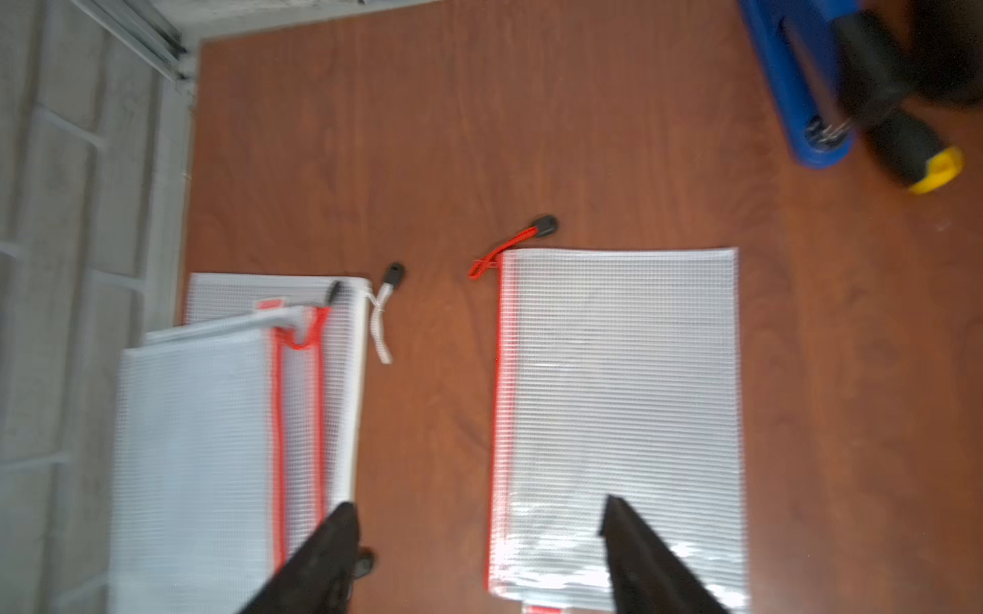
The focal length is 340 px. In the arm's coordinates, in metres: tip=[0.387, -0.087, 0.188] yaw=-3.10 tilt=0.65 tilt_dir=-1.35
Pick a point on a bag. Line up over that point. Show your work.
Bag: at (617, 420)
Going straight down, the gripper lands at: (518, 419)
Error right in the image ≈ 0.073 m
Error up in the image ≈ 0.000 m
Image right, in the arm's axes = (cos(yaw), sin(yaw)) = (cos(-3.10), sin(-3.10)) = (-0.999, -0.042)
Image up, in the arm's axes = (-sin(yaw), cos(yaw)) = (0.042, -0.999)
Move = error right * image right + error up * image up = 0.073 * (-0.999, -0.042) + 0.000 * (0.042, -0.999) = (-0.073, -0.003) m
Target = tip + move = (0.387, -0.087) + (-0.073, -0.003) = (0.314, -0.090) m
Distance to move = sqrt((-0.073)^2 + (-0.003)^2) = 0.073 m
Already lined up (within 0.02 m)? 0.073 >= 0.02, so no
